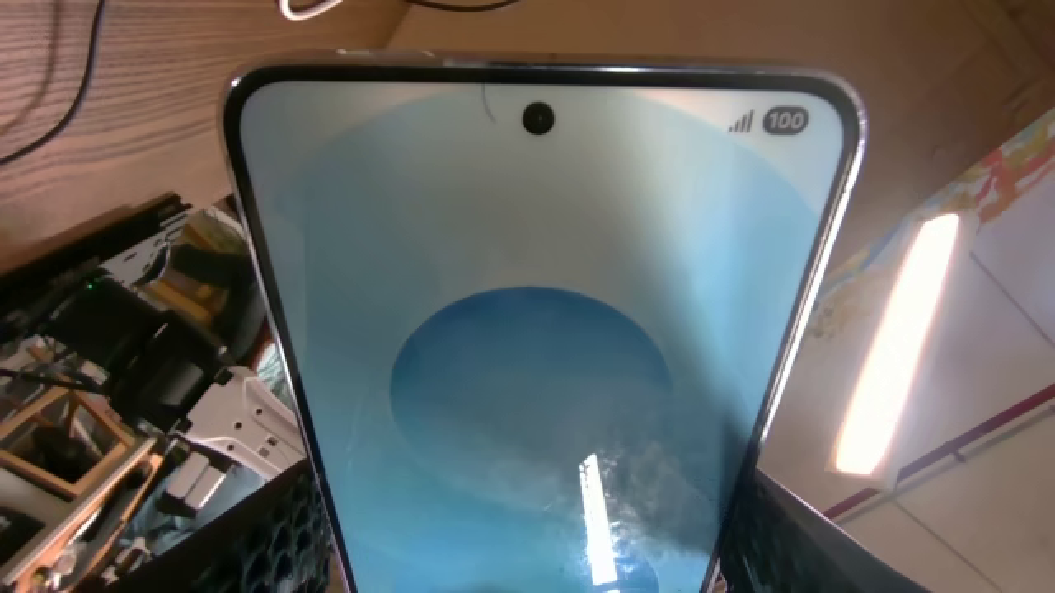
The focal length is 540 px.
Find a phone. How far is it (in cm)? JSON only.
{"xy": [539, 228], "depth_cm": 7.0}
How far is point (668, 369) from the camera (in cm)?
8.0
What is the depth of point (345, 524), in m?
0.10
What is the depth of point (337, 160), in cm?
6.6
